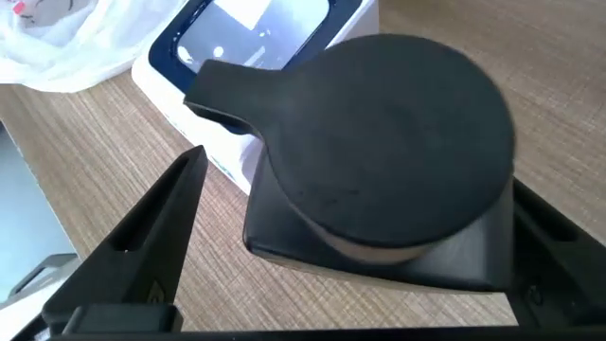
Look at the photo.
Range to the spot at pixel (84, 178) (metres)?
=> The depth of the spot at pixel (84, 178) is 0.204 metres.
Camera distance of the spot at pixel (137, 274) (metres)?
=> Measured from the camera, the spot at pixel (137, 274) is 0.070 metres away.
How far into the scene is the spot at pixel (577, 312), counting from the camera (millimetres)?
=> The estimated depth of the spot at pixel (577, 312) from the camera is 65 millimetres.
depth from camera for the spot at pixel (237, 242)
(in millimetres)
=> In camera coordinates, the spot at pixel (237, 242) has a depth of 171 millimetres.
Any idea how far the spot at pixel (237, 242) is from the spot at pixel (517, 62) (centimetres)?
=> In the real scene, the spot at pixel (237, 242) and the spot at pixel (517, 62) are separated by 19.2 centimetres, point to point.
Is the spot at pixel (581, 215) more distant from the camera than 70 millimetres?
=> yes
